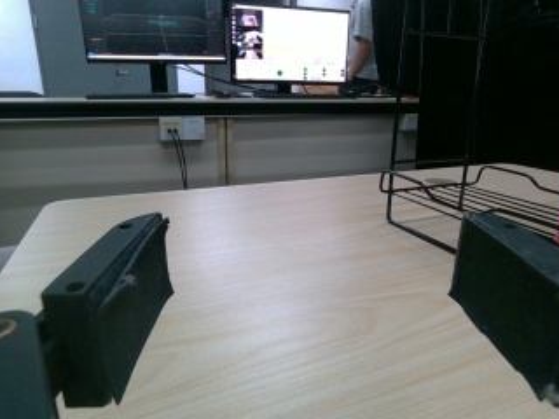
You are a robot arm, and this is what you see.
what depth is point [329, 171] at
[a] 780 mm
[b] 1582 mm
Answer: [b]
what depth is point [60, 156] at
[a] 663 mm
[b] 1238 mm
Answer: [b]
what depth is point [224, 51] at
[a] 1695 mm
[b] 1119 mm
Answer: [a]
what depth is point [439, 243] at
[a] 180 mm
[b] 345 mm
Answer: [b]
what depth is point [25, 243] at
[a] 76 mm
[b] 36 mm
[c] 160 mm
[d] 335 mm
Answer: [d]
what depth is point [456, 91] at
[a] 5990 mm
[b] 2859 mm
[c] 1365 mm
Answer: [c]
